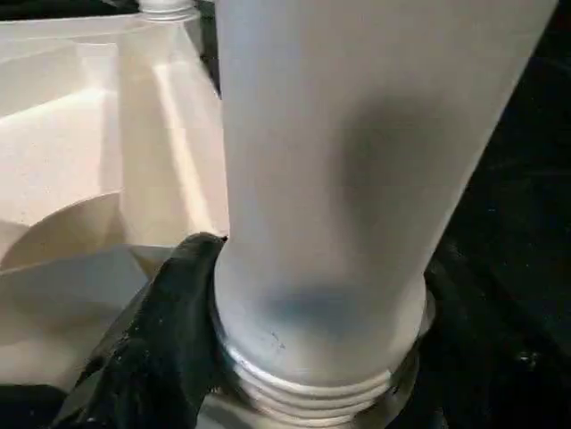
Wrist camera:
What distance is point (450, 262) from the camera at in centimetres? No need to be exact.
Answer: 8 cm or so.
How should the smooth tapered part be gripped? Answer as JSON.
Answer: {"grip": "from both sides, around the body", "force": "firm but gentle", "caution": "smooth surface may slip"}
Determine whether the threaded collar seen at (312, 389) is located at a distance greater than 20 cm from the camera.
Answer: no
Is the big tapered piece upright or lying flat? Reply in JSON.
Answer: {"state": "upright"}
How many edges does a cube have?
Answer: A cube has 12 edges.
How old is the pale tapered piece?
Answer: Can't tell from the photo.
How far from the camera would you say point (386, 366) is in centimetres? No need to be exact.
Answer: Roughly 8 cm.
